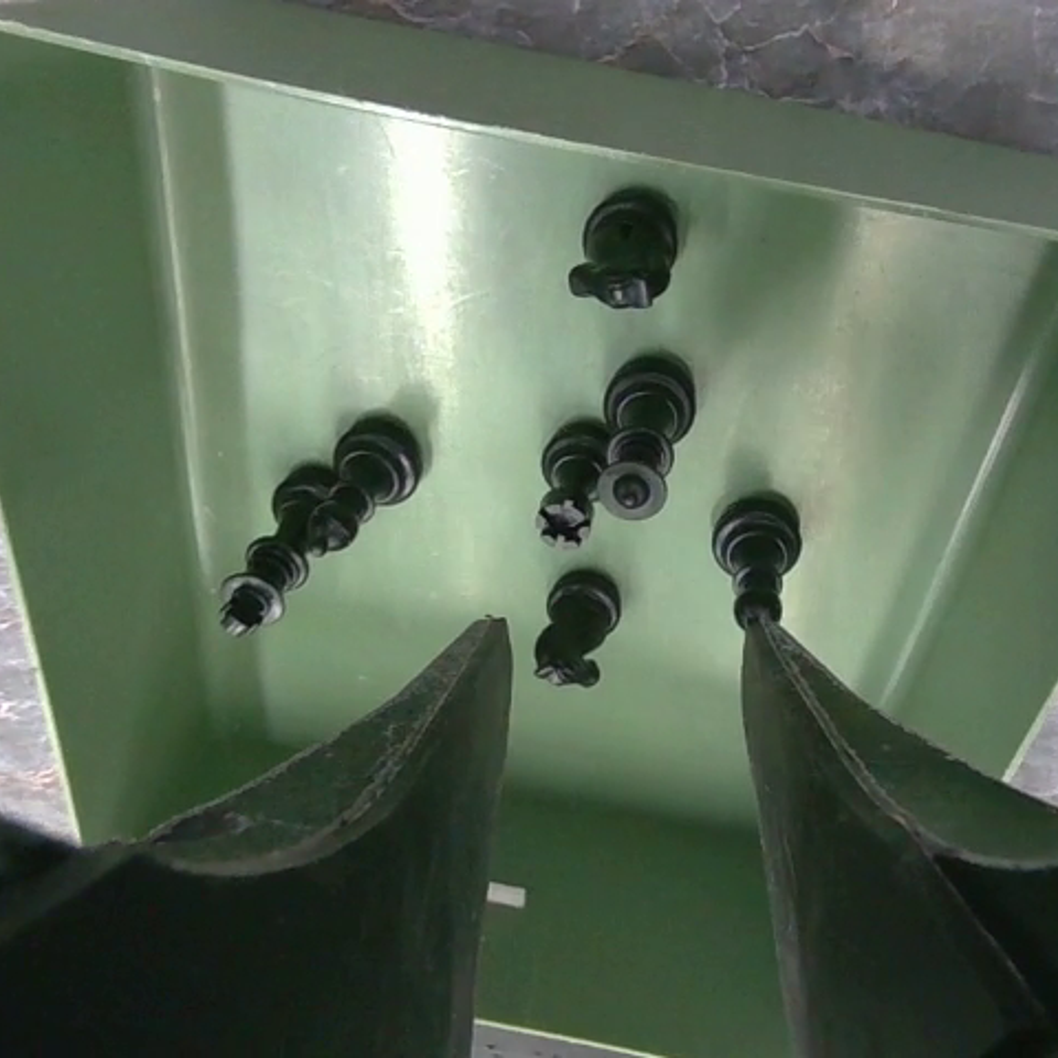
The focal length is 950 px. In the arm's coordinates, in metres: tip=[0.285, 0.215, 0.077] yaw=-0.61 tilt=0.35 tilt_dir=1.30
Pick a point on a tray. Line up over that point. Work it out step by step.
Tray: at (102, 444)
Spot straight below the gripper: (651, 506)
Offset right in the image ≈ -0.106 m
Offset up in the image ≈ 0.012 m
Image right, in the arm's axes = (cos(yaw), sin(yaw)) = (cos(-0.61), sin(-0.61)) = (0.820, -0.573)
Image up, in the arm's axes = (-sin(yaw), cos(yaw)) = (0.573, 0.820)
Move = offset right × image right + offset up × image up = -0.106 × (0.820, -0.573) + 0.012 × (0.573, 0.820) = (-0.080, 0.071) m
Goal = tip + move = (0.285, 0.215) + (-0.080, 0.071) = (0.205, 0.286) m
Distance to move = √((-0.080)² + 0.071²) = 0.107 m
Lined up to begin with (within 0.02 m)? 0.107 ≥ 0.02, so no
